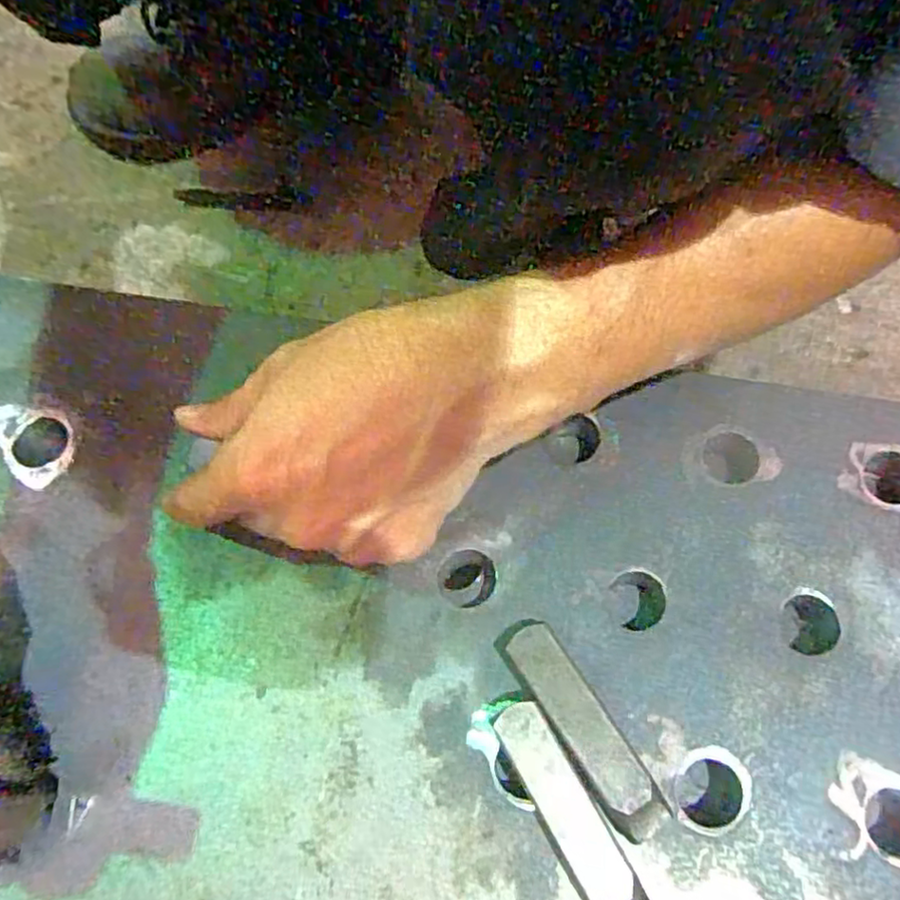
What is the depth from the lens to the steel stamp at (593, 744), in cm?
25.3
